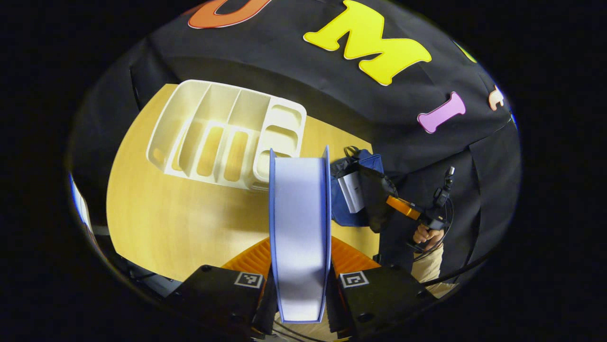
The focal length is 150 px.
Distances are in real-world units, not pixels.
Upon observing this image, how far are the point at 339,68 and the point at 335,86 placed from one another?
84 mm

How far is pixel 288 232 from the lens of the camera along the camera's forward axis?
93 mm

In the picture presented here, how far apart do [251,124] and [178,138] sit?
0.783ft

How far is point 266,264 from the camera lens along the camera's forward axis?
82mm

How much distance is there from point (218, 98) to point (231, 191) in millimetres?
286

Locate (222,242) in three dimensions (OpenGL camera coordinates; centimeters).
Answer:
(-22.0, -21.4, -32.7)

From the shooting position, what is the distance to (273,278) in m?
0.072

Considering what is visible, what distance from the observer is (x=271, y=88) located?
0.429 metres

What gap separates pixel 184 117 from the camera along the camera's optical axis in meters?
0.317

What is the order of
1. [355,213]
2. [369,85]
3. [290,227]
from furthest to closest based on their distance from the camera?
1. [355,213]
2. [369,85]
3. [290,227]

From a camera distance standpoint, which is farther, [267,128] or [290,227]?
[267,128]

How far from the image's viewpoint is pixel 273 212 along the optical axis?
9.4 cm

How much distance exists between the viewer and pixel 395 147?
72.6cm

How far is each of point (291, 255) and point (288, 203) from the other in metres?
0.042

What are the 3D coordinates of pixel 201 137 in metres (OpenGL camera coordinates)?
(-0.297, 0.118, -0.356)

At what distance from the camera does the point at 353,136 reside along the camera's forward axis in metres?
0.715

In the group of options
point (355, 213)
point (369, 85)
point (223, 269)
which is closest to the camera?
point (223, 269)

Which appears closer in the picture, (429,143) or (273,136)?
(273,136)

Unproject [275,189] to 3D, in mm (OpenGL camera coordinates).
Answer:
(-18, -13, -99)

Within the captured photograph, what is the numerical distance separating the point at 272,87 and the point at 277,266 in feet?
1.757

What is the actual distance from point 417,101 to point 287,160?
0.610m

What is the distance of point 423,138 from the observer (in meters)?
0.593

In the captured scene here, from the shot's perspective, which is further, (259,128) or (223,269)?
(259,128)
